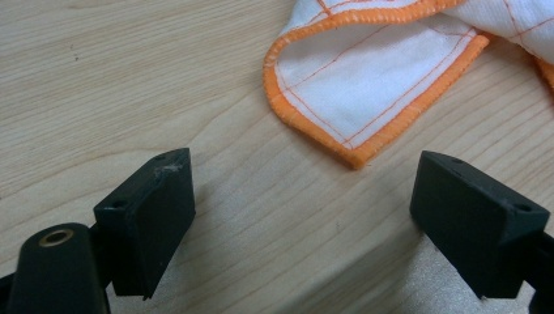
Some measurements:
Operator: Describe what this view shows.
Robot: A black gripper is held over a pale wooden surface. Near the top right lies a white cloth with orange edging and thin orange lines, partly folded over and running out of the frame. The gripper isn't holding anything.
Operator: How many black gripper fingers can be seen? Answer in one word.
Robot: Two
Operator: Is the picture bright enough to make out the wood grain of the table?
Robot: Yes, the light is good enough for the grain to show.
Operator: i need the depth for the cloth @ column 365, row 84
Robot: 12.6 cm
